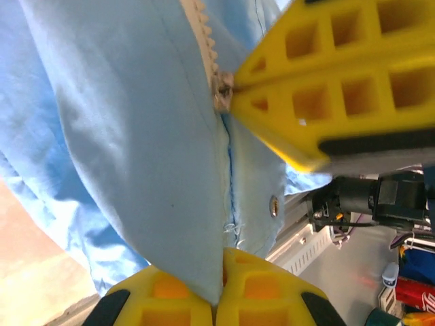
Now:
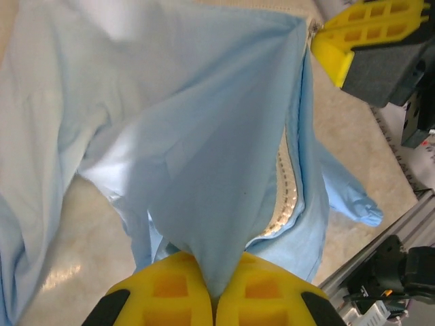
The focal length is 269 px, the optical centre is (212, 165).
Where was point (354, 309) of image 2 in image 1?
[310, 225]
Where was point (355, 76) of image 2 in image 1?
moved
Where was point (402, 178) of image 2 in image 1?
hidden
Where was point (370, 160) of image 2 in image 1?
hidden
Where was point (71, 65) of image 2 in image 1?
out of view
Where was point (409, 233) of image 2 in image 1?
hidden
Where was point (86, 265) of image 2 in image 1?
out of view
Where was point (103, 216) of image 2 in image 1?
out of view
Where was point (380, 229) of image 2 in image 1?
hidden
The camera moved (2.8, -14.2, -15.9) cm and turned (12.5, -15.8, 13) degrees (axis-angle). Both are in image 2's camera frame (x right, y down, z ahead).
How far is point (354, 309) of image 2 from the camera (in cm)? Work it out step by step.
Match in image 1: (310, 225)
Lens distortion: small
Without the rotation = (310, 225) rotated by (-12.5, 15.8, -13) degrees = (440, 267)
Disparity in x = 440 - 354 = 86 px
Pixels from centre = 440 - 212 = 228 px
Depth = (focal length × move right - pixels from centre × move ahead) / disparity = (269 × 2.8 - 228 × (-15.9)) / 86 = (753.2 - (-3625.2)) / 86 = 4378.4 / 86 = 50.9 cm
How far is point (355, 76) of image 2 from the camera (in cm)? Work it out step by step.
Match in image 1: it moved, so can't triangulate
Estimated depth ≈ 17.8 cm
